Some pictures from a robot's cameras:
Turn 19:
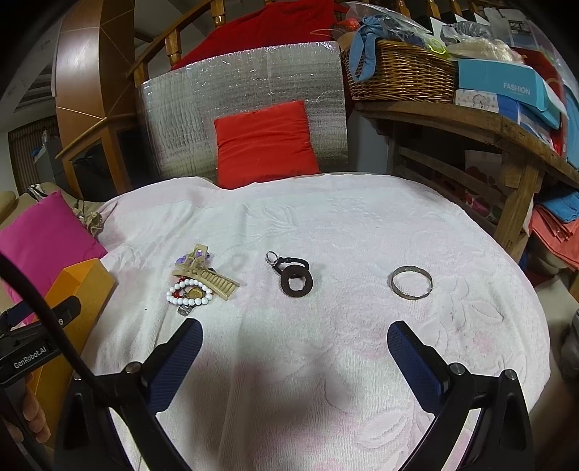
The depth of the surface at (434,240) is 34 cm.
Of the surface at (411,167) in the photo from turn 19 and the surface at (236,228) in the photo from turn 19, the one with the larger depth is the surface at (411,167) in the photo from turn 19.
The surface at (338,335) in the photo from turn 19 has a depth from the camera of 23 cm.
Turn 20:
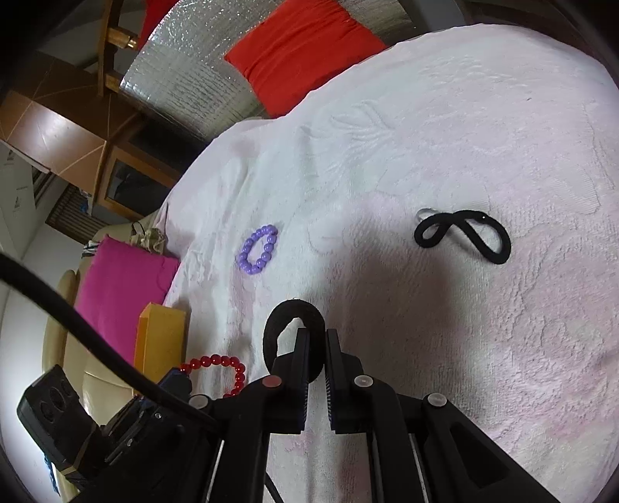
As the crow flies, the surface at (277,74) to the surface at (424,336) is 72 cm.
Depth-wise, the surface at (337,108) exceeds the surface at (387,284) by 15 cm.
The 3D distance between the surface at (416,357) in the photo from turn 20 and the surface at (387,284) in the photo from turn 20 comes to 5 cm.
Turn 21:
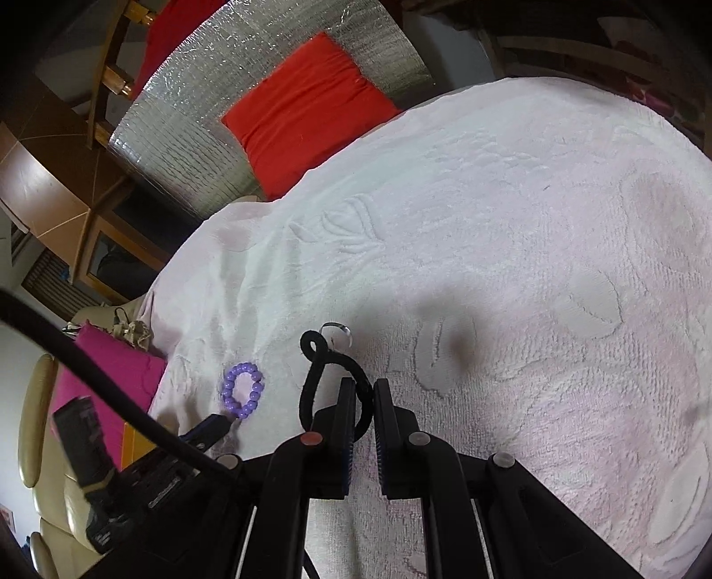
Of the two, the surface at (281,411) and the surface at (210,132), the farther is the surface at (210,132).
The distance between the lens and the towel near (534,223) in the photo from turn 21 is 16 cm.
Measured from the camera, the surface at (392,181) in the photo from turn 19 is 58 cm away.
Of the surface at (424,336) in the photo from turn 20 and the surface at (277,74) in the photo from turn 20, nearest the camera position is the surface at (424,336) in the photo from turn 20.
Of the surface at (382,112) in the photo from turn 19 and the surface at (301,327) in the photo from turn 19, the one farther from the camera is the surface at (382,112) in the photo from turn 19.
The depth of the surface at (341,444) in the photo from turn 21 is 8 cm.
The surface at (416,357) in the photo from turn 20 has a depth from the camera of 12 cm.
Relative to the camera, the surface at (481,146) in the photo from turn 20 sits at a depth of 13 cm.
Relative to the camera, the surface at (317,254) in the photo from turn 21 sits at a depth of 29 cm.
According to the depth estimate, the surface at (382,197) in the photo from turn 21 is 27 cm from the camera.
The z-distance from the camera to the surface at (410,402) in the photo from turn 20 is 7 cm.
